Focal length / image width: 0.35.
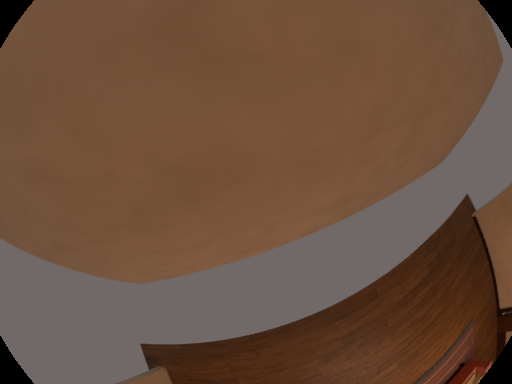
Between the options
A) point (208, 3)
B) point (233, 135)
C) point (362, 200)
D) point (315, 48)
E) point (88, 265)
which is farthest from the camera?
point (362, 200)

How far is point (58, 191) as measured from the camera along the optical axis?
41.1 cm

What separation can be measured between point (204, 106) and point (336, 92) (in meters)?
0.461

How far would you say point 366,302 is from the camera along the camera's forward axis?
1719mm

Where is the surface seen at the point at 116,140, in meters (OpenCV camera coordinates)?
(-0.431, -0.159, 0.410)

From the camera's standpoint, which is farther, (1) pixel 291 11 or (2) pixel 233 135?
(2) pixel 233 135

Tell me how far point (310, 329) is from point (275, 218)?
1.665 meters

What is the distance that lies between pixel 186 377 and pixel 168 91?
3238 millimetres

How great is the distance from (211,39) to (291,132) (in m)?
0.442

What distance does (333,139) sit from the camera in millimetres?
753

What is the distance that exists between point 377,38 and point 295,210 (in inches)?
47.87

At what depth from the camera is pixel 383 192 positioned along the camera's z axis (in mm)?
2017

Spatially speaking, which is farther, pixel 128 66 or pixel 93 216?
pixel 93 216

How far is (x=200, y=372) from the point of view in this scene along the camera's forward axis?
145.8 centimetres

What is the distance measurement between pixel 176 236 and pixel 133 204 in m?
0.473

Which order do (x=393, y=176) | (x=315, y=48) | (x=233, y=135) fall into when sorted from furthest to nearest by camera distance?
(x=393, y=176)
(x=233, y=135)
(x=315, y=48)

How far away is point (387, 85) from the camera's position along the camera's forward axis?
526 mm

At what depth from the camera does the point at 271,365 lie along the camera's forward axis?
58.47 inches

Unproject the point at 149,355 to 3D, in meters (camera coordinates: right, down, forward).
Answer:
(-1.690, 2.594, 1.561)

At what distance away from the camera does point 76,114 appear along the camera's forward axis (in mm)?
274

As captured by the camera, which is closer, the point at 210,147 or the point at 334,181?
the point at 210,147

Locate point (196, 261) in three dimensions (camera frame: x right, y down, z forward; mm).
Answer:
(-646, 754, 1744)

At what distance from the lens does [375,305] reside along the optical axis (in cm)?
166.3
